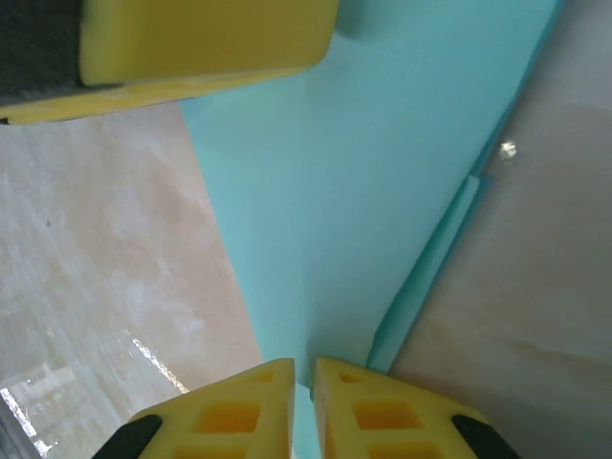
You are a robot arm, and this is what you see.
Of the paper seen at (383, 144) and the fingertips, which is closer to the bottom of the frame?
the fingertips
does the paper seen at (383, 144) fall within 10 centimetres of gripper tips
yes
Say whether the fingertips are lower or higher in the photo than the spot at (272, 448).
higher
